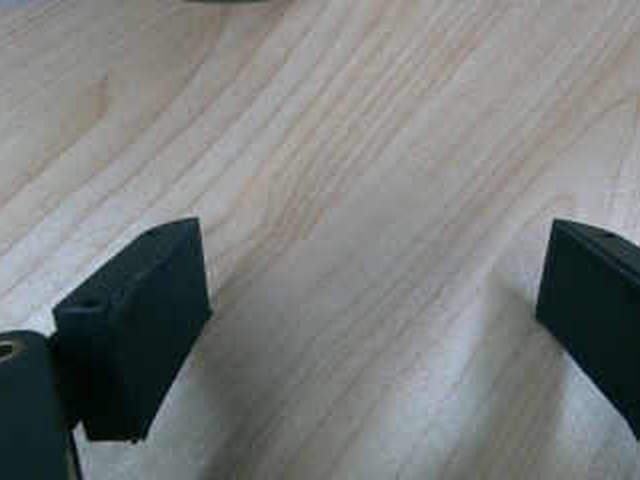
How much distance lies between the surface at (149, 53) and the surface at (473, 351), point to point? 13.2 cm
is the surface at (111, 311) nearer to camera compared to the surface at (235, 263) Yes
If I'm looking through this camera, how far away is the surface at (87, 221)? 11.4 cm
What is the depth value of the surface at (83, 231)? 11.3 cm
